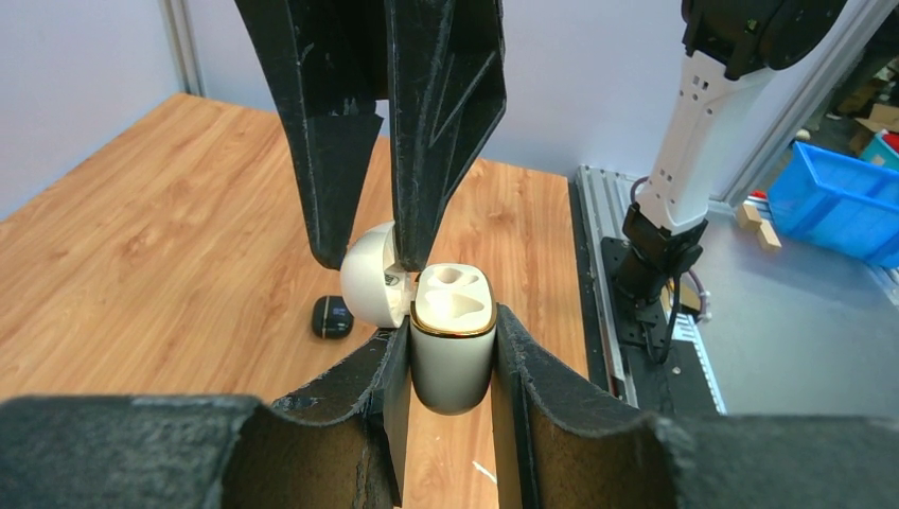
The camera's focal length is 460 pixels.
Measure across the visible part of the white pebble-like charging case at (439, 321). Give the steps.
Actual span ~ 5.4 cm
Edges: (368, 231), (488, 382)
Span in pixels = sqrt((488 - 368)**2 + (382 - 231)**2) = 193 px
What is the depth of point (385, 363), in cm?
9.4
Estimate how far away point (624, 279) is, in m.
0.616
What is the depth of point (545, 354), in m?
0.100
